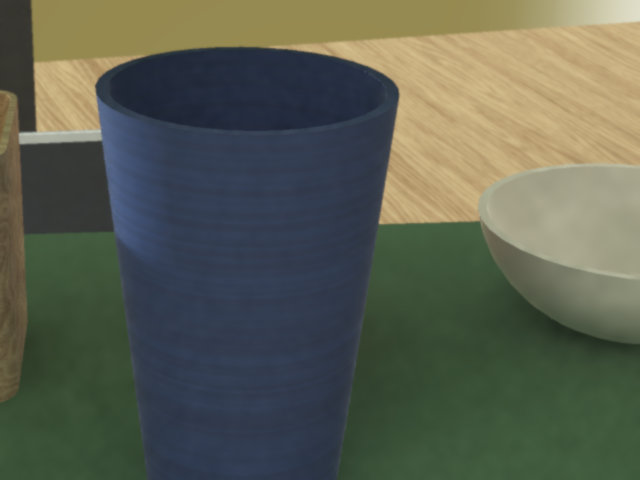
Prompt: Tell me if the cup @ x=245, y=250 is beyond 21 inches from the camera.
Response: No

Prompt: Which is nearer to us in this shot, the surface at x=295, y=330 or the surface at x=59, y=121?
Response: surface at x=295, y=330

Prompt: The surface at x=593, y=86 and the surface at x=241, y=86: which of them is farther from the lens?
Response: surface at x=593, y=86

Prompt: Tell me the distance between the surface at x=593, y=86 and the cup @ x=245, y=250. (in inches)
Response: 209.8

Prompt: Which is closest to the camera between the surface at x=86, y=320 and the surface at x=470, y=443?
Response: surface at x=470, y=443

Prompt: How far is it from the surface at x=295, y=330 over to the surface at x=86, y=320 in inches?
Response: 5.9

